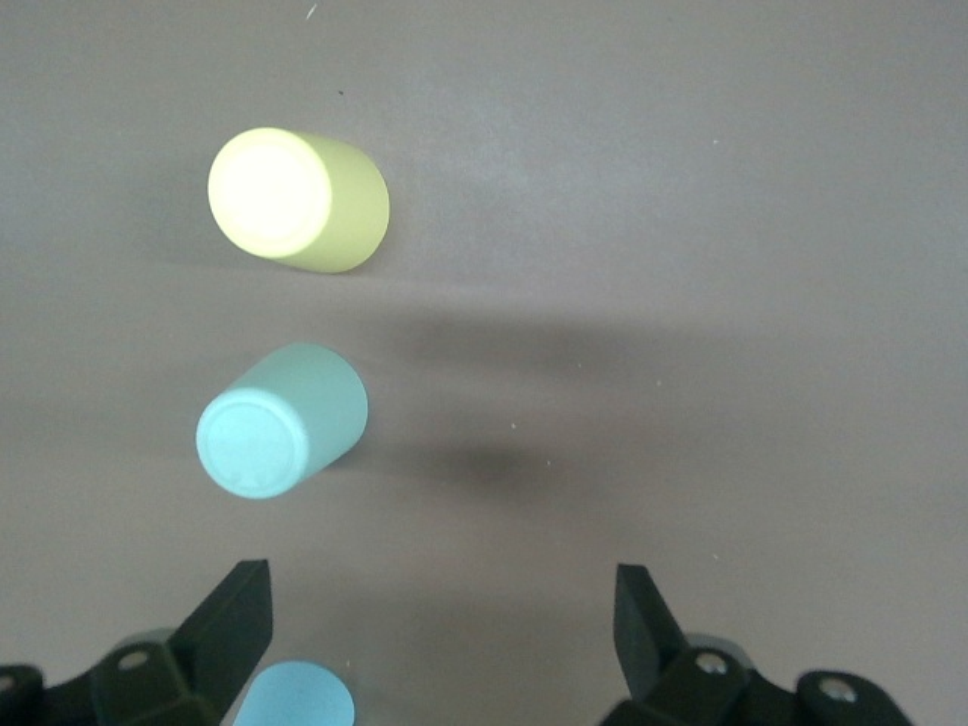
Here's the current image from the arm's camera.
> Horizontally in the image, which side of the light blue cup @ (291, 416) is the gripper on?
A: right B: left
A
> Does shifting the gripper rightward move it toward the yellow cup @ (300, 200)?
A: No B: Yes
A
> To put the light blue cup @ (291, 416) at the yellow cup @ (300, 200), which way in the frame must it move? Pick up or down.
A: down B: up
B
